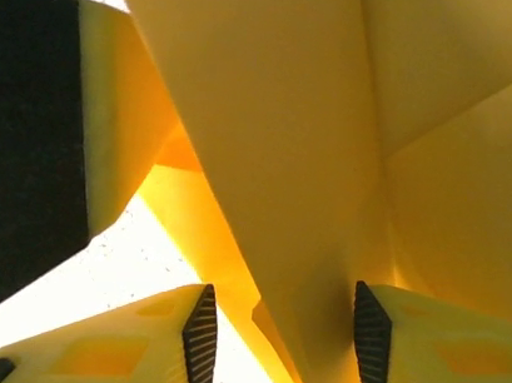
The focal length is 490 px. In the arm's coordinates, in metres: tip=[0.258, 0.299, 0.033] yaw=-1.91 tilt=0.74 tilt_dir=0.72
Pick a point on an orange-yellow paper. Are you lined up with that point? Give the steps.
Orange-yellow paper: at (383, 9)
Where the gripper would land if lowered vertically: (285, 308)
Error right in the image: about 0.008 m
Error up in the image: about 0.057 m
Image right, in the arm's axes = (cos(yaw), sin(yaw)) = (cos(-1.91), sin(-1.91)) = (-0.333, -0.943)
Image up, in the arm's axes = (-sin(yaw), cos(yaw)) = (0.943, -0.333)
Move = error right * image right + error up * image up = 0.008 * (-0.333, -0.943) + 0.057 * (0.943, -0.333) = (0.051, -0.027) m
Goal = tip + move = (0.258, 0.299) + (0.051, -0.027) = (0.309, 0.272) m
Distance to move = sqrt(0.051^2 + (-0.027)^2) = 0.058 m
Lined up (within 0.02 m)? 0.058 >= 0.02, so no
